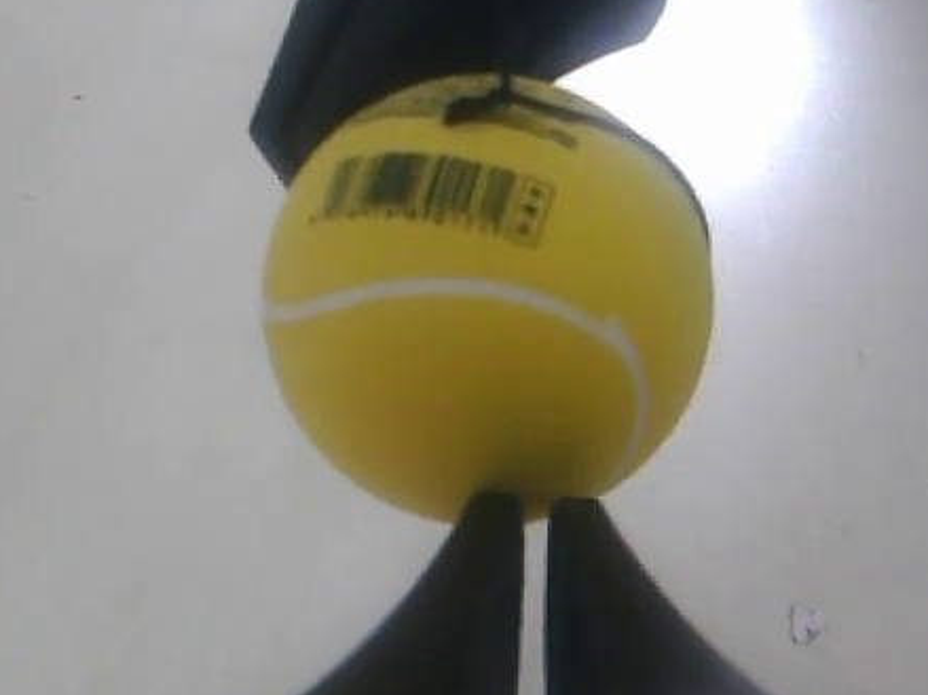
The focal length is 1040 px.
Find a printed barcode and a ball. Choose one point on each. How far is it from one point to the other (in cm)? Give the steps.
Printed barcode: at (392, 186), depth: about 12.5 cm
Ball: at (491, 288), depth: about 12.1 cm
Gap in the image plane: about 1.7 cm
Depth gap = 12.5 - 12.1 = 0.4 cm
Distance = sqrt(gap in the image plane^2 + depth gap^2) = sqrt(1.7^2 + 0.4^2) = 1.7 cm
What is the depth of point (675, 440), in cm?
32.2
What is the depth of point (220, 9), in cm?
54.6
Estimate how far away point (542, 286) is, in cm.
12.1
